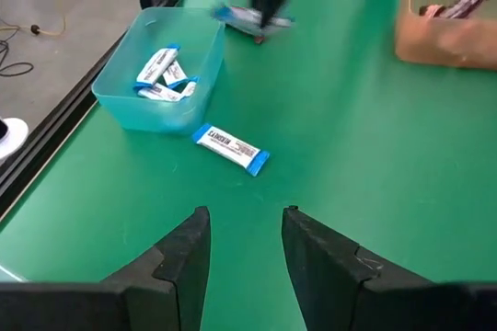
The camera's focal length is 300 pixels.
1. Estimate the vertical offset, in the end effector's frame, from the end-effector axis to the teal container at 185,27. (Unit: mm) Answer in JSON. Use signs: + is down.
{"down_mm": -102}
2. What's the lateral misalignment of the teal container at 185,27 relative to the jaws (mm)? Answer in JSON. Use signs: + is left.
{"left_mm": 63}
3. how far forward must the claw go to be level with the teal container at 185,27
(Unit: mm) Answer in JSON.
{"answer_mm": 387}
